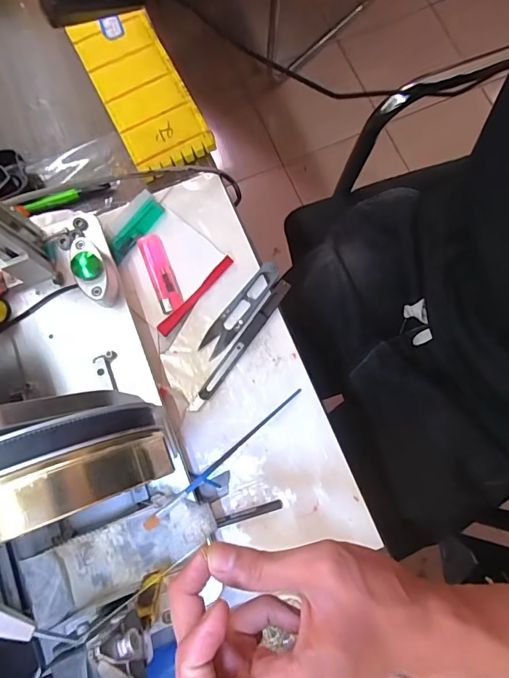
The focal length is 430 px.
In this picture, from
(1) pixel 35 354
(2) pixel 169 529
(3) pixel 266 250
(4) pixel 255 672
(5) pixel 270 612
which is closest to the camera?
(4) pixel 255 672

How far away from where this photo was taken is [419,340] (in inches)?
18.78

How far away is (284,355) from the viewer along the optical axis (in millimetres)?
392

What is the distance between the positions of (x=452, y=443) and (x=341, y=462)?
0.17 meters

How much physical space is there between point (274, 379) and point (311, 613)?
0.21 meters

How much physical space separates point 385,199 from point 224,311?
256 mm

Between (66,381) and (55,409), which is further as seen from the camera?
(66,381)

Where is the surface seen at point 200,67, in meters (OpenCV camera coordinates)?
(-0.148, -0.741, 1.178)

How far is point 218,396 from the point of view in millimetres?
389

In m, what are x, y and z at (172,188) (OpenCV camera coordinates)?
(-0.081, -0.150, 0.433)

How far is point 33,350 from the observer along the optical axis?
1.295 ft

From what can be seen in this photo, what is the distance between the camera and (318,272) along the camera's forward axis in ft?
1.66

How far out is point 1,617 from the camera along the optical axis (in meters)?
0.21

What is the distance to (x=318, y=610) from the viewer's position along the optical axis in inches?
7.74

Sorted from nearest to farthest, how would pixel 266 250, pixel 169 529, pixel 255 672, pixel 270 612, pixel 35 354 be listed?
pixel 255 672 < pixel 270 612 < pixel 169 529 < pixel 35 354 < pixel 266 250

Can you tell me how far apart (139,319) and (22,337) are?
102mm

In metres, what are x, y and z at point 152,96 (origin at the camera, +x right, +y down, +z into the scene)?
(-0.102, -0.245, 0.437)

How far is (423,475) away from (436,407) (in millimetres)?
76

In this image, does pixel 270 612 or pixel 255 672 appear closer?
pixel 255 672

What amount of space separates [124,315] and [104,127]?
206 mm

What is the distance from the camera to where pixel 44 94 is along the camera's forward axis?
463mm

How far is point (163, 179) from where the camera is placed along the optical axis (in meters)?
0.43
